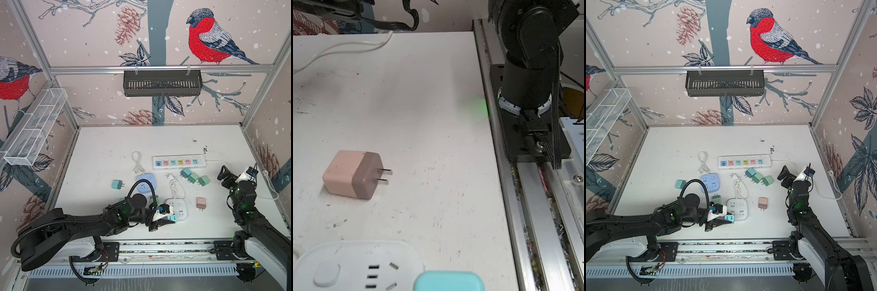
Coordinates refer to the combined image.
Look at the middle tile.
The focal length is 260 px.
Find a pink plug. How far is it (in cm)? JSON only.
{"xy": [353, 173], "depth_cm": 24.9}
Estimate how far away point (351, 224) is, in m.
0.245
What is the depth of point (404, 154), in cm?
30.5
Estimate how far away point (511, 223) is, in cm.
24.3
